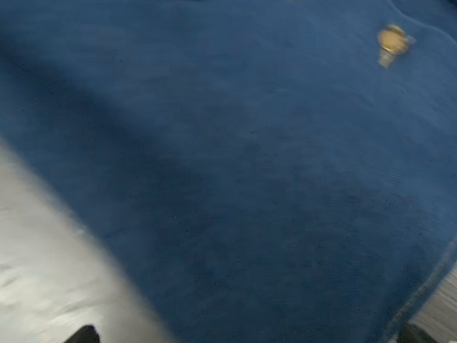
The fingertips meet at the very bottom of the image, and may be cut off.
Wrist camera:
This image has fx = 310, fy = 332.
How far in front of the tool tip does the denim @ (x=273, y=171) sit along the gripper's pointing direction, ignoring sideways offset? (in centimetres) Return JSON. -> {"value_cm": 8.3}
